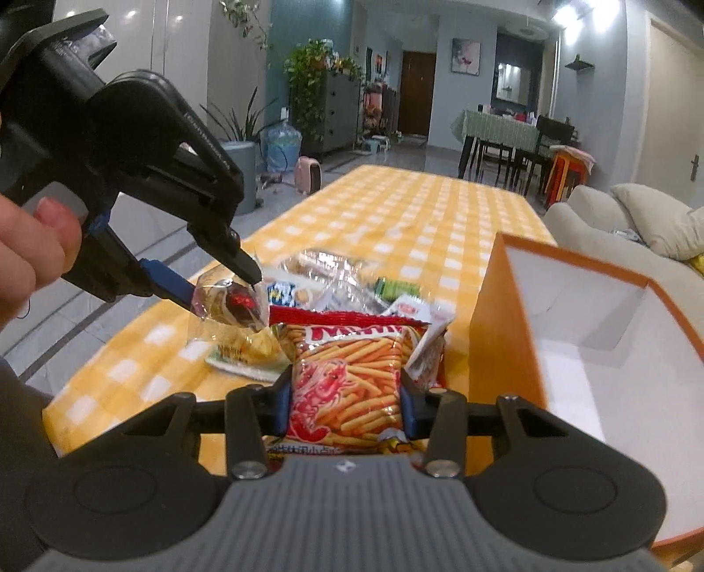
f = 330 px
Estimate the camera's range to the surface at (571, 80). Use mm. 2468 mm.
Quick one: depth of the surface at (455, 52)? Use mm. 3736 mm.
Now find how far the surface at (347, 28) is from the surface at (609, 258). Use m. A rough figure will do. 4.26 m.
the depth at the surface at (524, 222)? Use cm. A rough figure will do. 71 cm.
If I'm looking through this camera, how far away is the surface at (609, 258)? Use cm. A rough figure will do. 67 cm.
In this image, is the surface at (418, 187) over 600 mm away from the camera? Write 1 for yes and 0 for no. 1
